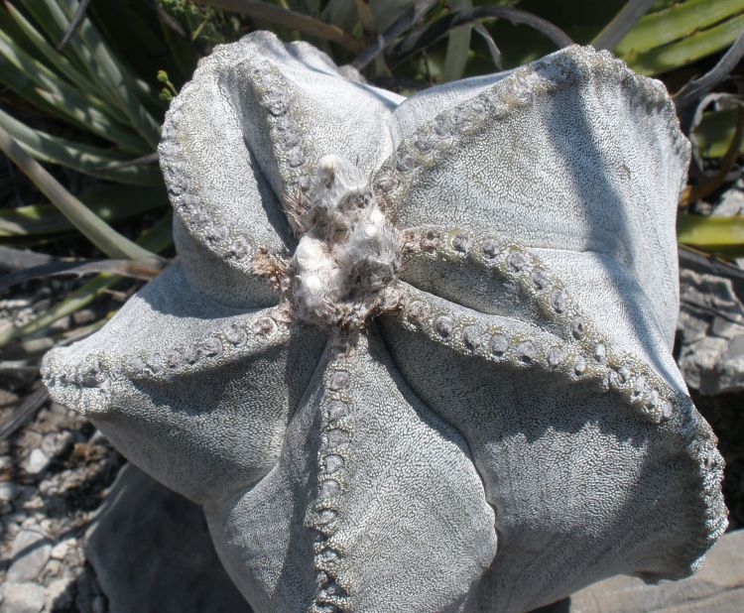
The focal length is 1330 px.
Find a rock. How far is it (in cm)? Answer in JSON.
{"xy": [28, 555], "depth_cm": 55.9}
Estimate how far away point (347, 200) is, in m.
0.373
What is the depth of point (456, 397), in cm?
38.8
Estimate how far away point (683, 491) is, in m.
0.406
